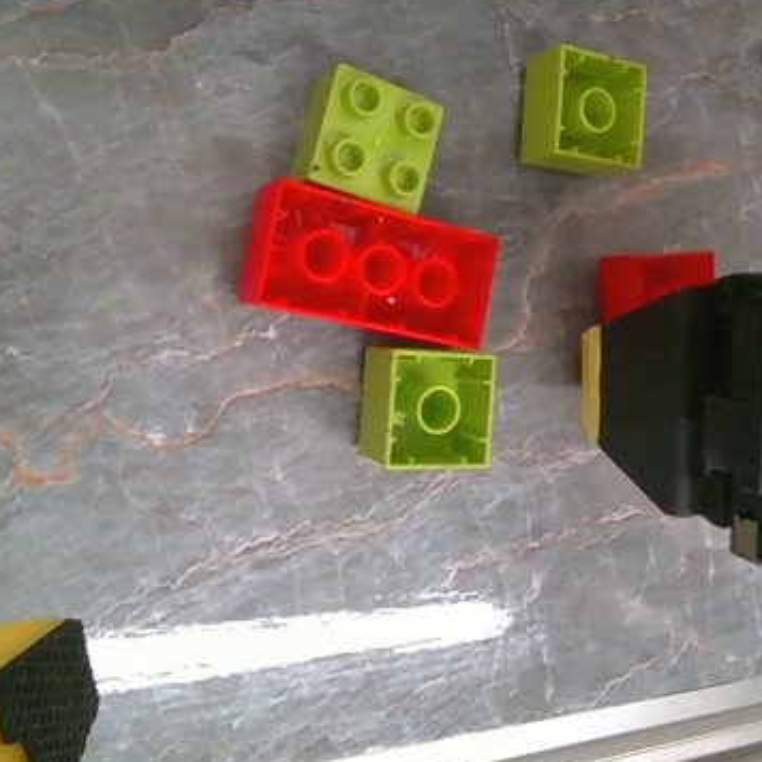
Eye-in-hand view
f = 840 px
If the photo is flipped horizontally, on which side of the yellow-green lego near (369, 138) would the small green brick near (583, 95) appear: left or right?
left
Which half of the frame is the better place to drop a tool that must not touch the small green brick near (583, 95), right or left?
left
